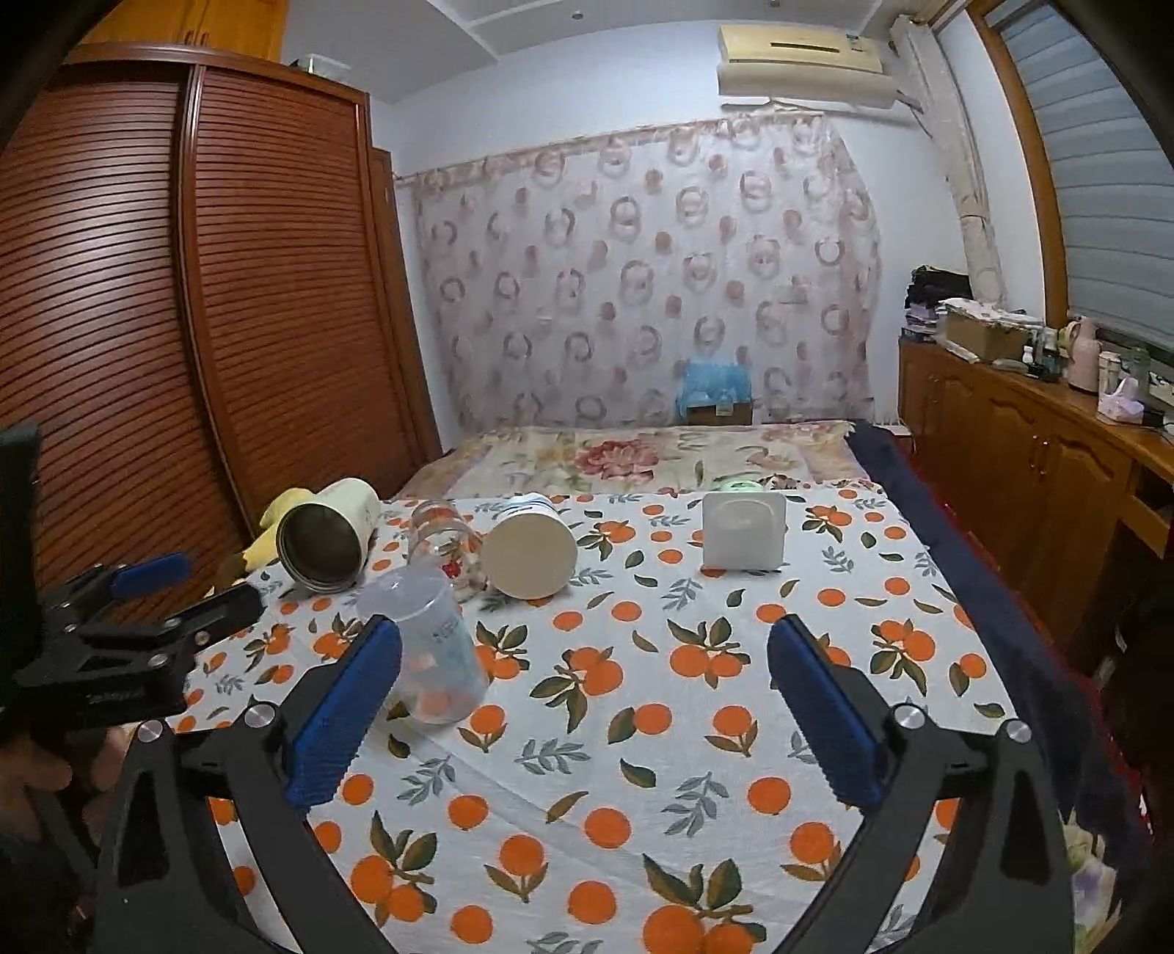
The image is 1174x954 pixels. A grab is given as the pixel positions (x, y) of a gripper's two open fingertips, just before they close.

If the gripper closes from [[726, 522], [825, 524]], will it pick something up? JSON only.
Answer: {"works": false, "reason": "finger_hits_object"}

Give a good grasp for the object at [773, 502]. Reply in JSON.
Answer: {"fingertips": [[687, 527], [802, 532]]}

